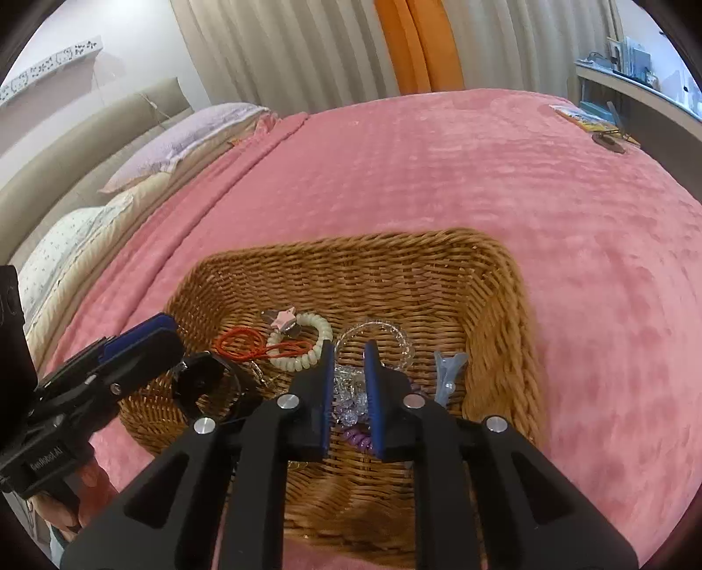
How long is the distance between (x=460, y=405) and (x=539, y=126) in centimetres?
63.0

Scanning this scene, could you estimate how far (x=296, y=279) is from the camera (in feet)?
0.73

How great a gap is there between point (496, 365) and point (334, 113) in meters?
1.11

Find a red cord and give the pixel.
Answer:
(239, 342)

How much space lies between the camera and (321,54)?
122.7 cm

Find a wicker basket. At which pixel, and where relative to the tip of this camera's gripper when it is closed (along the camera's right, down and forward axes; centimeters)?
[505,281], offset (8.6, -3.9, 0.5)

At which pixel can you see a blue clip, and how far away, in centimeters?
(448,373), 14.4 centimeters

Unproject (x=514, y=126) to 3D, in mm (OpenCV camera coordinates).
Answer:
(362, -349, 439)

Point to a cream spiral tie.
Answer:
[307, 351]

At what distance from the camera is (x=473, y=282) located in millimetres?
164

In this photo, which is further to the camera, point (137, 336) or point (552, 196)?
point (552, 196)

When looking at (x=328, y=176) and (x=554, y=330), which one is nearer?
(x=554, y=330)

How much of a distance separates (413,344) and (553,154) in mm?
432

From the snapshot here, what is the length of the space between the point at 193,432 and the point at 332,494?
0.10m

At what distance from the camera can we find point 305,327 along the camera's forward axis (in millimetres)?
205

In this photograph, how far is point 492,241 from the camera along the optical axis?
0.499 ft

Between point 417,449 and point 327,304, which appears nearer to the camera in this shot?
point 417,449

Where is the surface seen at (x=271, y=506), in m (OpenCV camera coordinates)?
(-0.017, 0.048, 0.042)

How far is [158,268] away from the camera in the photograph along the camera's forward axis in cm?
40.9

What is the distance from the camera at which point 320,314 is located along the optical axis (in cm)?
22.5

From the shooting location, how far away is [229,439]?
0.07 metres
